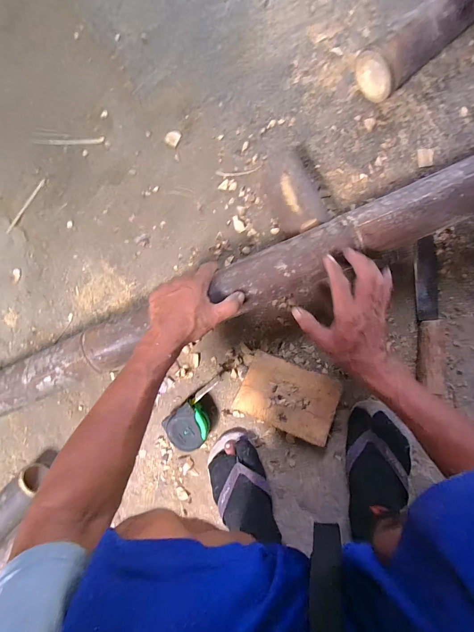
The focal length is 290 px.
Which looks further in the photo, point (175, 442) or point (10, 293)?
point (10, 293)

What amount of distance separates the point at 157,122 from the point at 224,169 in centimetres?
16.3

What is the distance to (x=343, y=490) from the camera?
529mm

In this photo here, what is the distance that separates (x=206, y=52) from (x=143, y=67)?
126 mm

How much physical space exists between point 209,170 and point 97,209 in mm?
236

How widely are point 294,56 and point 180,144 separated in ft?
0.827

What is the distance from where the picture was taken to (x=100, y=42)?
57.3cm

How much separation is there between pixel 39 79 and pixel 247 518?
0.933 metres

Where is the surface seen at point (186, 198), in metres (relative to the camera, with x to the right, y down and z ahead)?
(-0.097, -0.226, 0.566)

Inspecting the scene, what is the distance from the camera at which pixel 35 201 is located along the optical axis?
0.599 meters

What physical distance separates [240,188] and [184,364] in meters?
0.348

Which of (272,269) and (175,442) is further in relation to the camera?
(175,442)

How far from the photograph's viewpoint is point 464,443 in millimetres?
326

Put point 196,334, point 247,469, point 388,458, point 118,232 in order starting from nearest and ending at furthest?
1. point 196,334
2. point 388,458
3. point 247,469
4. point 118,232

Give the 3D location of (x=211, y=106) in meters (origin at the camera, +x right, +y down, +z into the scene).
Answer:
(-0.048, -0.393, 0.553)

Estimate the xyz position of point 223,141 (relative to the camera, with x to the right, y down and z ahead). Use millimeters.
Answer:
(-26, -328, 555)

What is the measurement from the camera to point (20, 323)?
60.6 cm

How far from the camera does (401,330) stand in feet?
1.706

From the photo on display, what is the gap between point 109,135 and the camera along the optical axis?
58.2 centimetres

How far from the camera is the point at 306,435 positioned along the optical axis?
0.497 m

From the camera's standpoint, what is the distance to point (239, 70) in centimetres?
53.9

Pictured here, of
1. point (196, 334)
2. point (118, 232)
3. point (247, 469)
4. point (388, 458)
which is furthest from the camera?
point (118, 232)

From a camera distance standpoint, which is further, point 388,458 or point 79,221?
point 79,221
